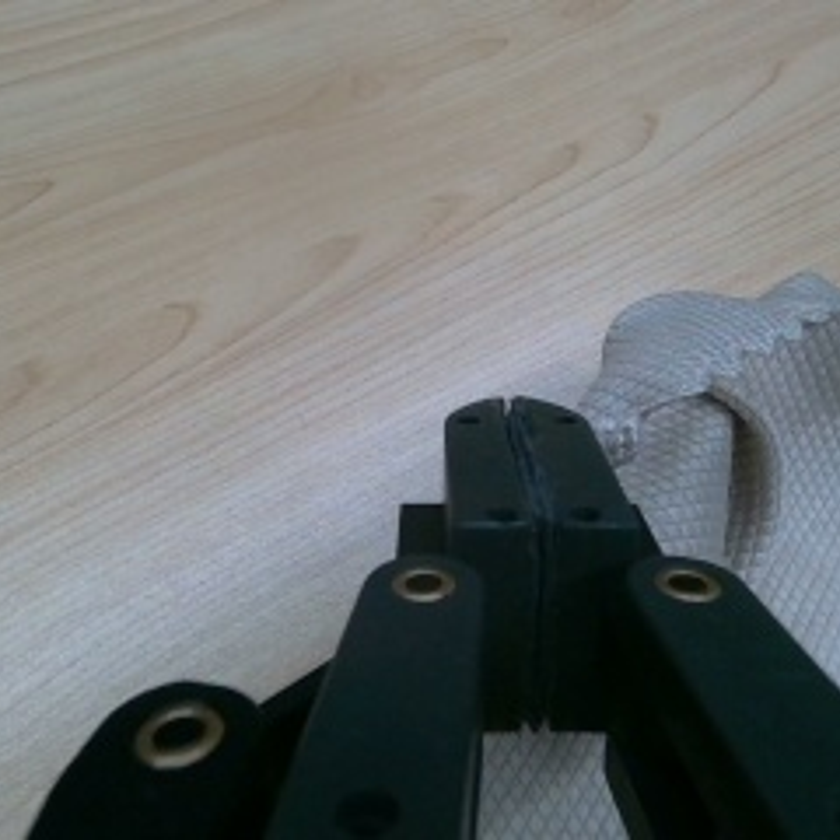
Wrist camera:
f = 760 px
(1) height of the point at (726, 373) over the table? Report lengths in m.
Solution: 0.031 m.
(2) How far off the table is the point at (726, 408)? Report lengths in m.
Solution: 0.027 m.
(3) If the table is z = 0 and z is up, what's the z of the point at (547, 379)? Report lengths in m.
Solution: 0.000 m.
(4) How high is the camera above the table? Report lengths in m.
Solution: 0.169 m.
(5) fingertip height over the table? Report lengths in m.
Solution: 0.068 m.
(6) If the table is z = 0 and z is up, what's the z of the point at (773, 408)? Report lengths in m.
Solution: 0.023 m.
